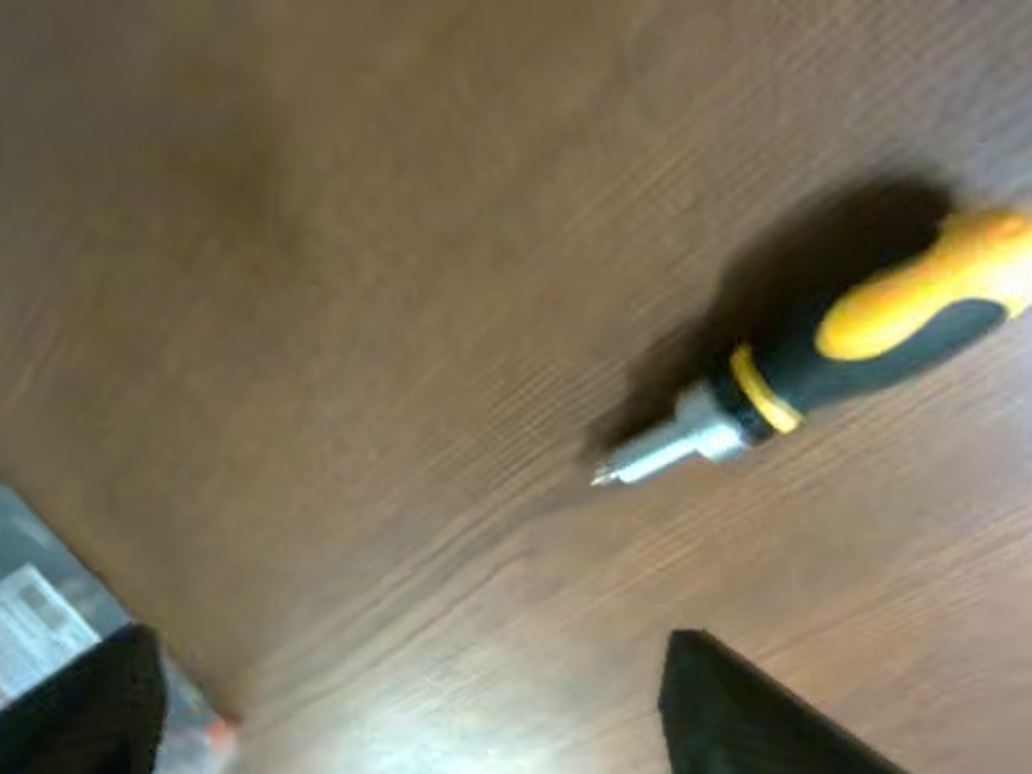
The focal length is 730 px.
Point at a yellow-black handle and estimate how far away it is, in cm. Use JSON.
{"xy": [879, 333], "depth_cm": 16.1}
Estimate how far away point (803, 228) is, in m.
0.182
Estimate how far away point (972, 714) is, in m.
0.217
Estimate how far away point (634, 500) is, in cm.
22.5
